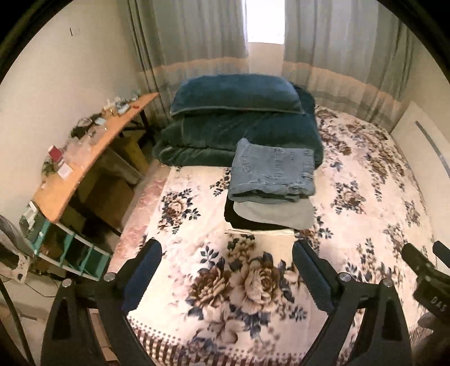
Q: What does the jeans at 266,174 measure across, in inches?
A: 8.9
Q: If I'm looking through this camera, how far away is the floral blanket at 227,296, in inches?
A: 17.0
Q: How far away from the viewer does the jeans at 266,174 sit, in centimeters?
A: 44.5
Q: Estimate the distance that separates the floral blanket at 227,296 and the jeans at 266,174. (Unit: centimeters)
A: 35.7
